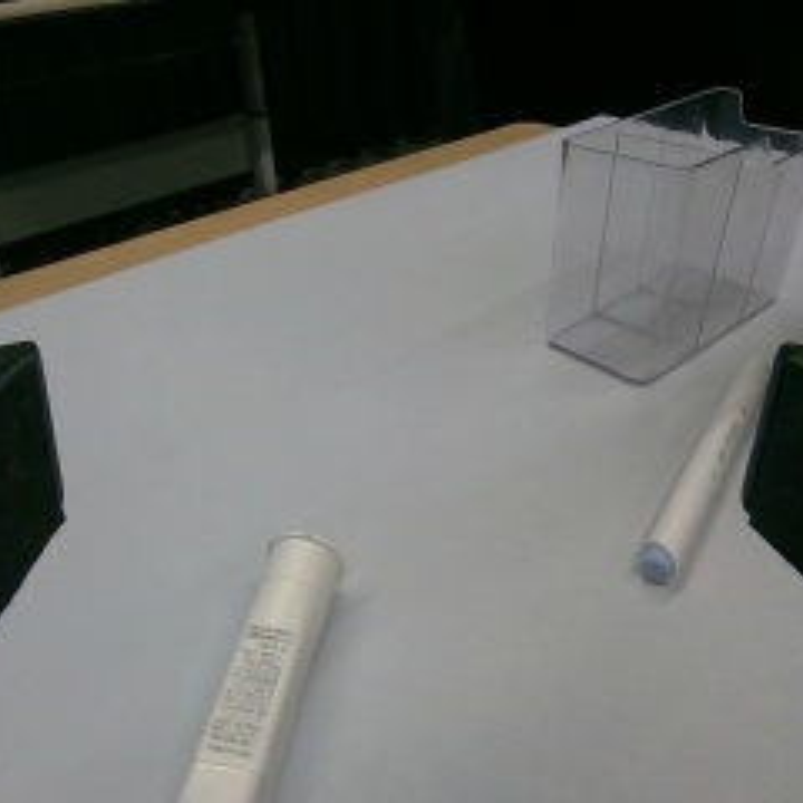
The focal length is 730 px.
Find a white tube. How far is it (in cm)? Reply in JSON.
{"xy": [262, 714], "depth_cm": 19.4}
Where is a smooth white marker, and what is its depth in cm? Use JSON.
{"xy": [670, 543], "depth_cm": 24.2}
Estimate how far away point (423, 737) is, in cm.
20.6
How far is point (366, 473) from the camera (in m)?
0.30
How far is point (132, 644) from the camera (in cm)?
24.1
